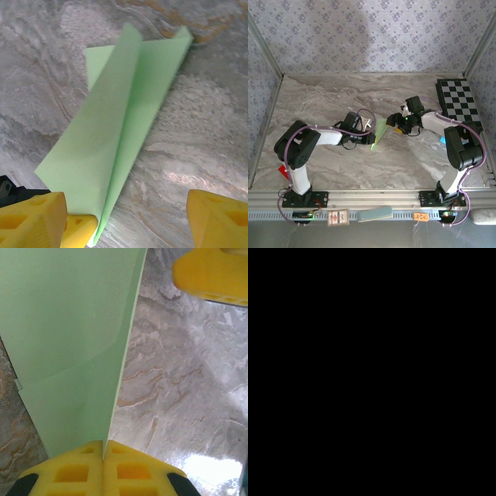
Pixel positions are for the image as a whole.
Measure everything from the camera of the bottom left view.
Query: Point the gripper at the sheet near (x=64, y=327): going by the camera picture, up or down?
Result: up
Query: You're trying to reach the sheet near (x=64, y=327). Move left or right?
Result: left
Query: What's the depth to the sheet near (x=64, y=327)?
Result: 10.6 cm
